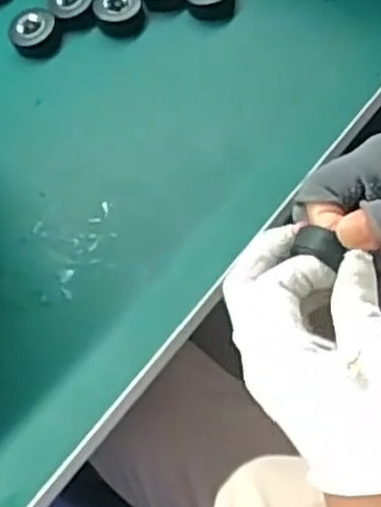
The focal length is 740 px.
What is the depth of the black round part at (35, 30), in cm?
57.6
